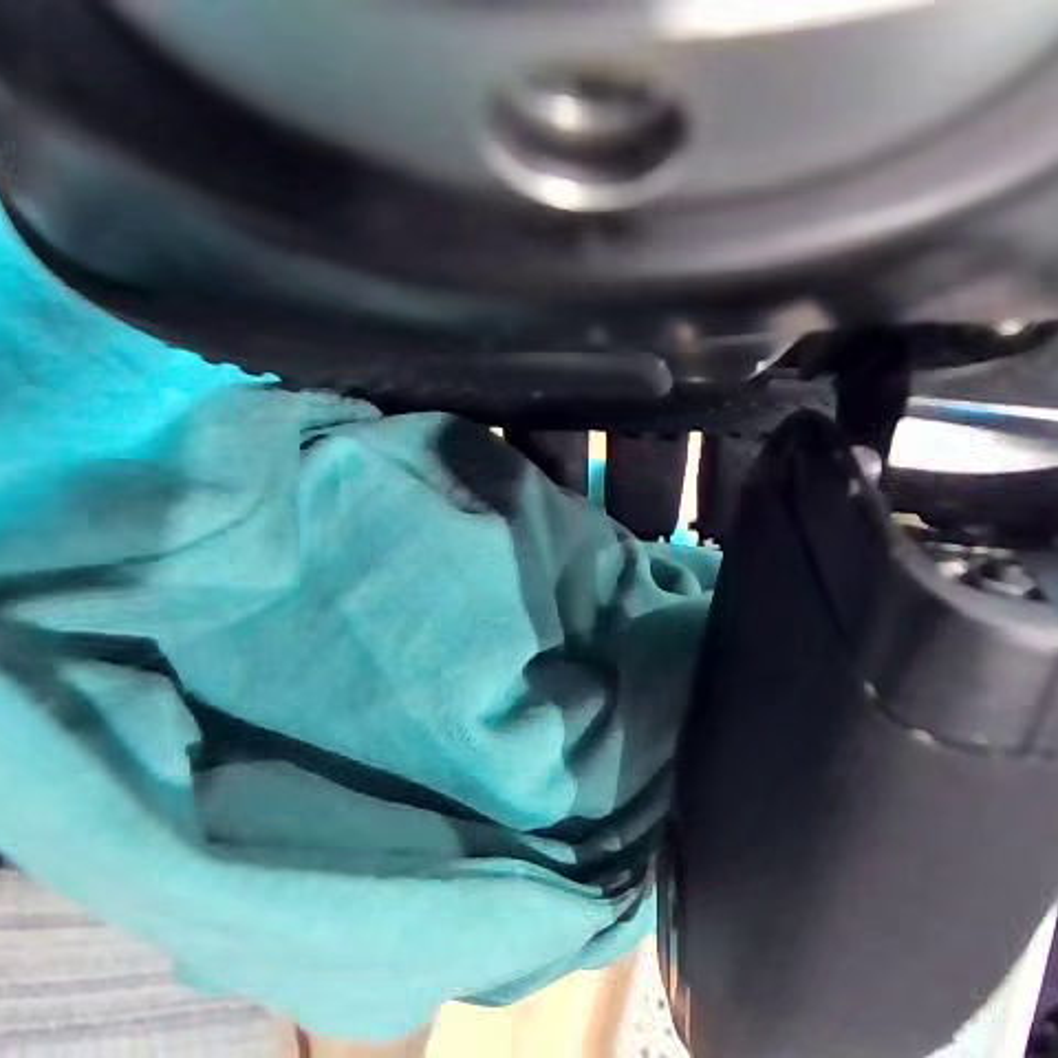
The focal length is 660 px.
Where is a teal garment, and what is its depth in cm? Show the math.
Position in the image: (285, 673)
Endpoints: (118, 922), (359, 404)
Size in the image = sqrt((359 - 118)**2 + (922 - 404)**2) = 571 px
Physical size ~ 5.8 cm
Distance from the camera = focal length * physical size / size in the image = 660 * 5.8 / 571 = 6.7 cm
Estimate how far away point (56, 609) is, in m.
0.06
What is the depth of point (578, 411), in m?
0.07
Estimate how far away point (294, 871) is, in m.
0.07
